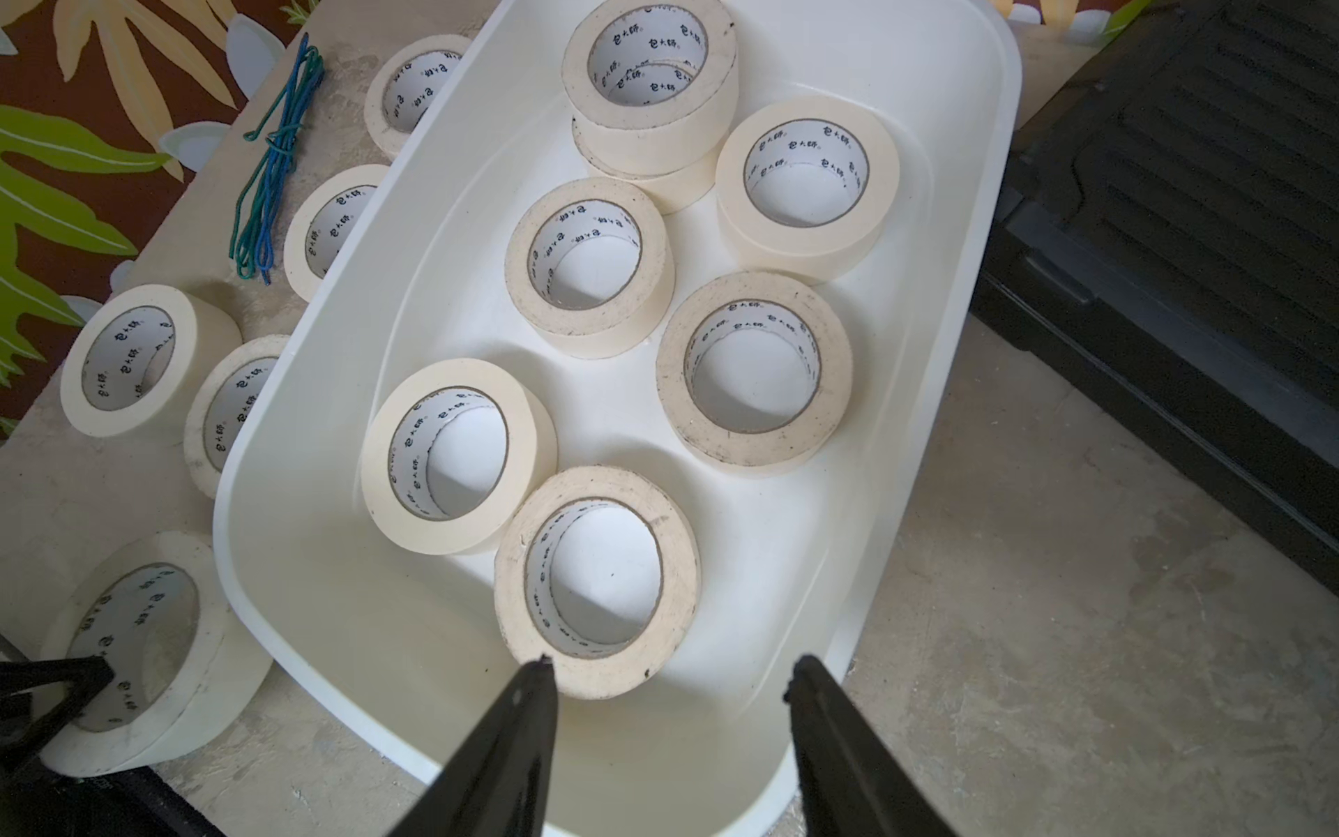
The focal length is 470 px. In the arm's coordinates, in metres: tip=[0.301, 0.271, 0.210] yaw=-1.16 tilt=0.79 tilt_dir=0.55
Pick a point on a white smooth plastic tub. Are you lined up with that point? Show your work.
White smooth plastic tub: at (374, 620)
Spot straight below the gripper: (714, 619)
Offset right in the image: about -0.191 m
Offset up in the image: about -0.001 m
Image right, in the arm's axes = (cos(yaw), sin(yaw)) = (cos(-1.16), sin(-1.16)) = (0.399, -0.917)
Image up, in the arm's axes = (-sin(yaw), cos(yaw)) = (0.917, 0.399)
Move = offset right * image right + offset up * image up = -0.191 * (0.399, -0.917) + (-0.001) * (0.917, 0.399) = (-0.077, 0.175) m
Target = tip + move = (0.301, 0.271) + (-0.077, 0.175) = (0.224, 0.446) m
Distance to move = sqrt((-0.077)^2 + 0.175^2) = 0.191 m
Lined up (within 0.02 m)? 0.191 >= 0.02, so no
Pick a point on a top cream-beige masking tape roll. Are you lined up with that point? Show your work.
Top cream-beige masking tape roll: at (806, 167)
Spot straight below the gripper: (714, 619)
Offset right in the image: about 0.078 m
Offset up in the image: about 0.296 m
Image right, in the arm's axes = (cos(yaw), sin(yaw)) = (cos(-1.16), sin(-1.16)) = (0.399, -0.917)
Image up, in the arm's axes = (-sin(yaw), cos(yaw)) = (0.917, 0.399)
Move = offset right * image right + offset up * image up = 0.078 * (0.399, -0.917) + 0.296 * (0.917, 0.399) = (0.303, 0.047) m
Target = tip + move = (0.301, 0.271) + (0.303, 0.047) = (0.604, 0.318) m
Distance to move = sqrt(0.303^2 + 0.047^2) = 0.307 m
Lined up (within 0.02 m)? 0.307 >= 0.02, so no
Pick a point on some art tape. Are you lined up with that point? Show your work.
Art tape: at (146, 614)
Spot straight below the gripper: (714, 619)
Offset right in the image: about -0.384 m
Offset up in the image: about -0.002 m
Image right, in the arm's axes = (cos(yaw), sin(yaw)) = (cos(-1.16), sin(-1.16)) = (0.399, -0.917)
Image up, in the arm's axes = (-sin(yaw), cos(yaw)) = (0.917, 0.399)
Move = offset right * image right + offset up * image up = -0.384 * (0.399, -0.917) + (-0.002) * (0.917, 0.399) = (-0.155, 0.351) m
Target = tip + move = (0.301, 0.271) + (-0.155, 0.351) = (0.146, 0.622) m
Distance to move = sqrt((-0.155)^2 + 0.351^2) = 0.384 m
Lined up (within 0.02 m)? 0.384 >= 0.02, so no
